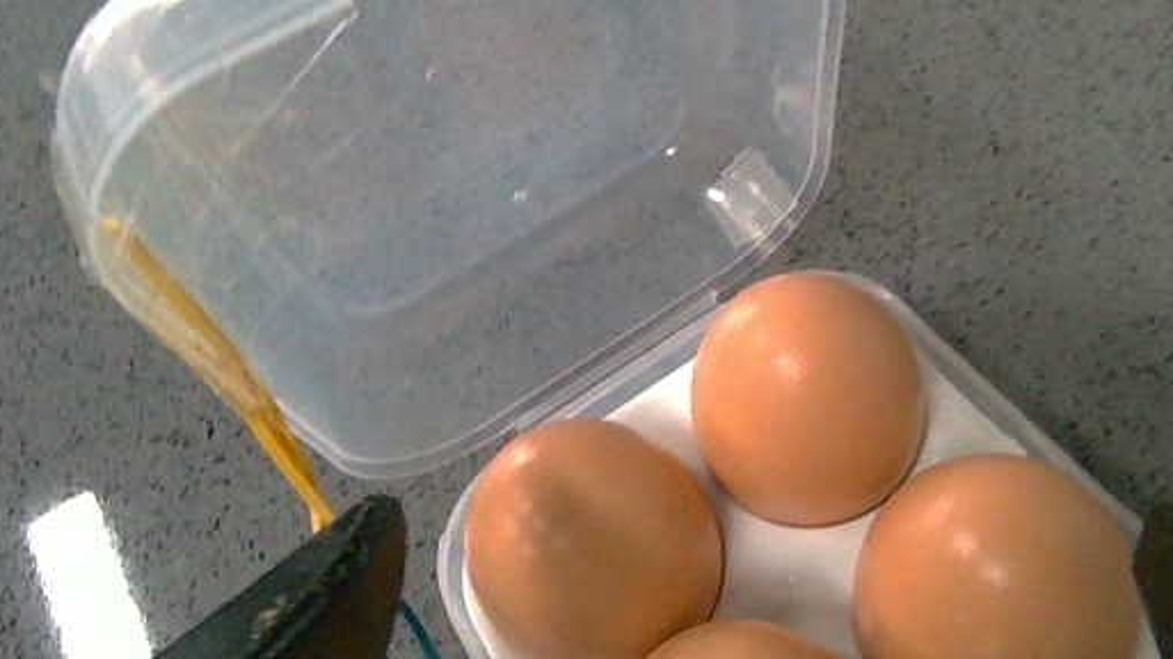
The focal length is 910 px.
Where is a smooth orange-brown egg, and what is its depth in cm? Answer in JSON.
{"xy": [595, 561], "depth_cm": 13.9}
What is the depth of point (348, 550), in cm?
8.5
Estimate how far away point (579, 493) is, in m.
0.142
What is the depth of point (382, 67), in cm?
13.7
